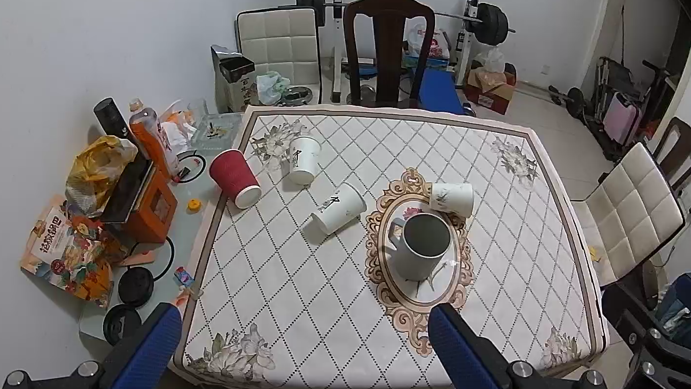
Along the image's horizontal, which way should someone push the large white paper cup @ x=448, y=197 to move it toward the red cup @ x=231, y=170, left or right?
left
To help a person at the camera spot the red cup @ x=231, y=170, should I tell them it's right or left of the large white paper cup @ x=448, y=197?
left
